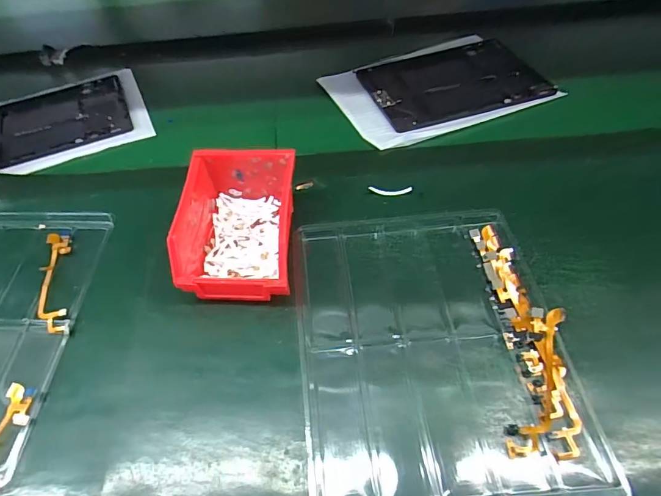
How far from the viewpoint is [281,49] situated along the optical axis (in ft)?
2.635

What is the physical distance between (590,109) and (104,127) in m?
0.989

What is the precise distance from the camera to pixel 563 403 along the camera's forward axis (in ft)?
1.158

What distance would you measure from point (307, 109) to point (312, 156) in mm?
90

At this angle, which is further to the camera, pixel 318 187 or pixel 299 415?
pixel 318 187

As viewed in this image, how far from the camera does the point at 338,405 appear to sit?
35.3cm

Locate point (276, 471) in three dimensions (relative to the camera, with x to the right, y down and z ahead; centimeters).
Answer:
(-4.1, 17.0, 32.6)

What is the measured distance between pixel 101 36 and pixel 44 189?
767mm

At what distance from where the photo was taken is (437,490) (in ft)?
1.043

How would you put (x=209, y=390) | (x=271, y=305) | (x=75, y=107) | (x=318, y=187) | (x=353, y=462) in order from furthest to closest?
(x=75, y=107) → (x=318, y=187) → (x=271, y=305) → (x=209, y=390) → (x=353, y=462)

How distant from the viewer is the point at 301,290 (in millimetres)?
421

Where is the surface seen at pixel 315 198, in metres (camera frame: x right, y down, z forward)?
(-0.019, -0.058, 0.500)

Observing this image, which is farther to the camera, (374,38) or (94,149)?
(374,38)

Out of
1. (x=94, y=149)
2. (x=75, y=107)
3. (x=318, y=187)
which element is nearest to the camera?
(x=318, y=187)

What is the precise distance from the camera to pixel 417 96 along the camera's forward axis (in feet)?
2.113

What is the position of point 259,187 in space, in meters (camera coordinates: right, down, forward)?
(-0.079, -0.067, 0.469)

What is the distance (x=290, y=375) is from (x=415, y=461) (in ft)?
0.384

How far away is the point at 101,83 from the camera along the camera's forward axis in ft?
2.219

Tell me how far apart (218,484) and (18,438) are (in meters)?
0.172

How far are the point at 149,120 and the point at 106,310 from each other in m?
0.325

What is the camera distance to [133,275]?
0.434 m

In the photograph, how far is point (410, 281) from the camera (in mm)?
416

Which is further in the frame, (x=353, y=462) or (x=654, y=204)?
(x=654, y=204)
